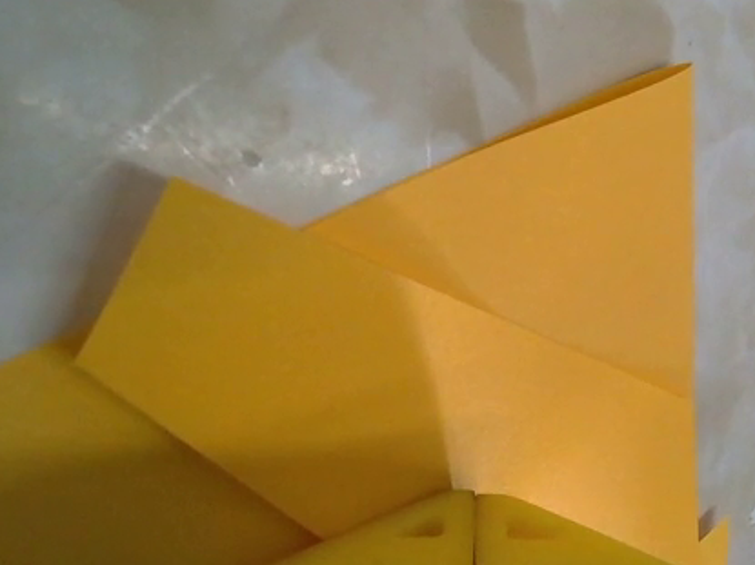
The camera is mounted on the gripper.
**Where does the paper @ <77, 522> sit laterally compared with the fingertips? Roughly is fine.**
left by 3 centimeters

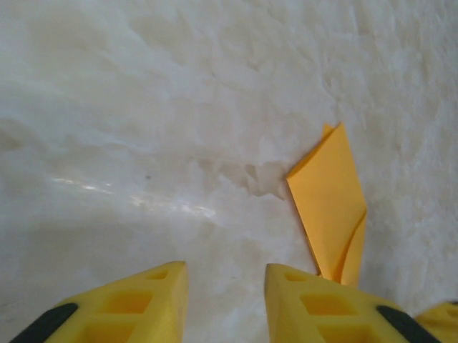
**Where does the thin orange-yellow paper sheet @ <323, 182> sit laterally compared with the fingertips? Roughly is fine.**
right by 8 centimeters

